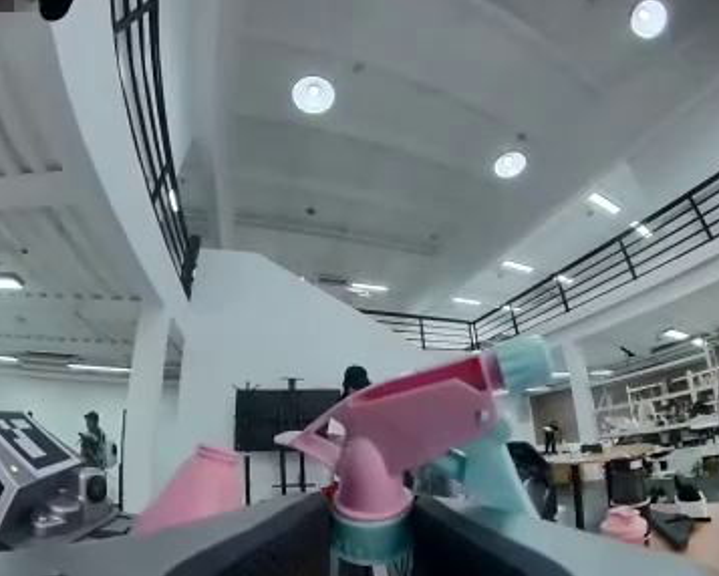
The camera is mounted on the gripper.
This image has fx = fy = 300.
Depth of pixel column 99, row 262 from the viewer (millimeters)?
About 2099 millimeters.
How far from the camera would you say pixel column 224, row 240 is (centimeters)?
About 543.5 centimeters.
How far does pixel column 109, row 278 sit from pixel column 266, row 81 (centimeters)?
About 301.6 centimeters.
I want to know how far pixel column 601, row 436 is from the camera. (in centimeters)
About 335.8 centimeters.
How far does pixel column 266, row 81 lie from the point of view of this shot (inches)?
About 142.3 inches.
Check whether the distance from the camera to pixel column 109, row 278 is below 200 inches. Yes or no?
Yes.
